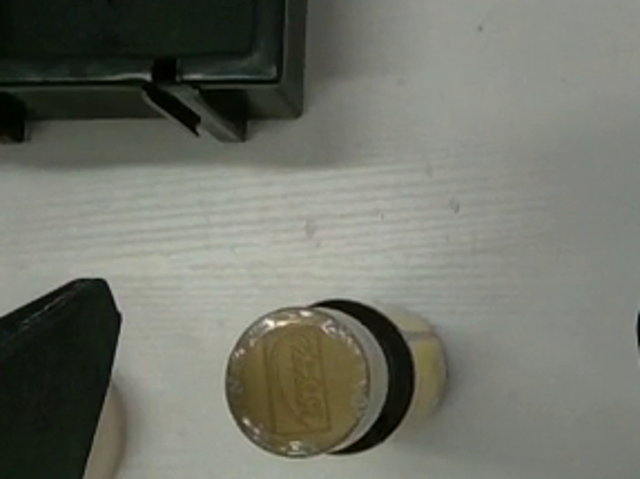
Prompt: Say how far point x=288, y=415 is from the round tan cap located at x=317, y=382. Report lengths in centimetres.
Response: 0.8

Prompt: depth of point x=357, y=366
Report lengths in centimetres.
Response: 16.3

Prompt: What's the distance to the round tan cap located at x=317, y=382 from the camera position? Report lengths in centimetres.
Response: 16.3

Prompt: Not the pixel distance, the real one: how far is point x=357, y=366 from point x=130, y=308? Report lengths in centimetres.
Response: 18.4

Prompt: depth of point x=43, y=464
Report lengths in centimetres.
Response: 12.4

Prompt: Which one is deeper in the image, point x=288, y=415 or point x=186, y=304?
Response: point x=186, y=304

